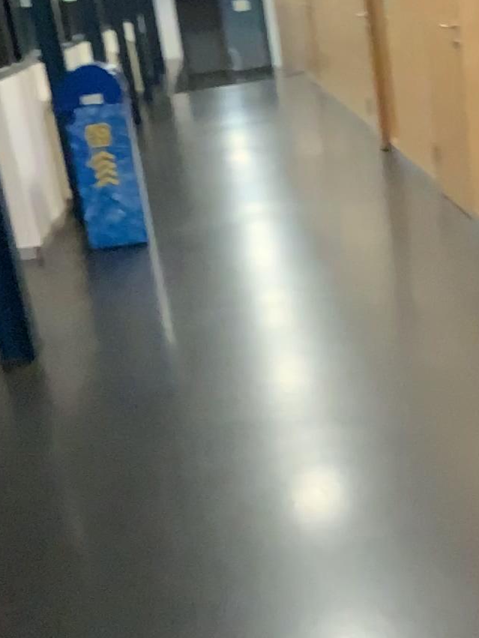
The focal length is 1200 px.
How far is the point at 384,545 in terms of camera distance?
3073 millimetres

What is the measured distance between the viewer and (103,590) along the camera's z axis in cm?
306

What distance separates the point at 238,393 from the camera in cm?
438

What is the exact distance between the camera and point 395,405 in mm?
4051

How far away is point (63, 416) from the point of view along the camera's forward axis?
4425 mm

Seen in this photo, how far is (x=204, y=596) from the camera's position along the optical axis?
2.95 metres
